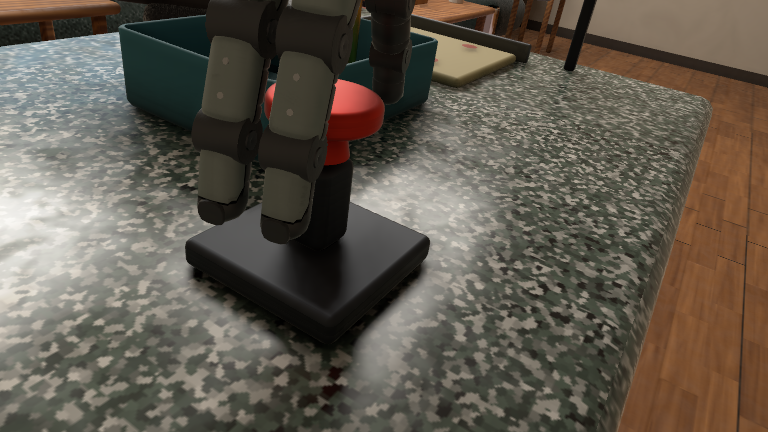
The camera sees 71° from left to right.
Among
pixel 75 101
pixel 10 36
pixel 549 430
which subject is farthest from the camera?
pixel 10 36

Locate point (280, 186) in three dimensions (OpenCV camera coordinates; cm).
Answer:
(-3.2, -0.9, 16.4)

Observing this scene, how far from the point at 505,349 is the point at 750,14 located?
5302 mm

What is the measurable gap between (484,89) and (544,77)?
0.123m

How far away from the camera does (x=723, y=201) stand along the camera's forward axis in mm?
2344

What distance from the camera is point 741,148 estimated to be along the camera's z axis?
300.2cm

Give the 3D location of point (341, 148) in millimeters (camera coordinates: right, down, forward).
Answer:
(-19, -30, 237)

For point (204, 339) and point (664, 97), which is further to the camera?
point (664, 97)

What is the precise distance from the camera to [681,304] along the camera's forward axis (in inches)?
64.55

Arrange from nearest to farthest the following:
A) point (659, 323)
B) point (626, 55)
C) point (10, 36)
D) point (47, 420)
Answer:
point (47, 420)
point (659, 323)
point (10, 36)
point (626, 55)

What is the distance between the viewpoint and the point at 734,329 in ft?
5.142

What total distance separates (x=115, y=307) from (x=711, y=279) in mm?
1974

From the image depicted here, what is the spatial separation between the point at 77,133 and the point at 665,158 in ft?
1.549

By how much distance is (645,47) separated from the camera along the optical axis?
482.0cm

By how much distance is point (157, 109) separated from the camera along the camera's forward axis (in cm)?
39.9

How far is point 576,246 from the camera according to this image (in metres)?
0.326

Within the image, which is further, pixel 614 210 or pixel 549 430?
pixel 614 210

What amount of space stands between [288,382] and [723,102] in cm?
447.1

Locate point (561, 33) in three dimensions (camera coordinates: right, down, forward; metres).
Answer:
(1.705, -1.753, 5.154)

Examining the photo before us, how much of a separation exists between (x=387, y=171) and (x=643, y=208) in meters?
0.185

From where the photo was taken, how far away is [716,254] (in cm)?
193.4

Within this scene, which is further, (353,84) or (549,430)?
(353,84)

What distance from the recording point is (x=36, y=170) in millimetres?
319
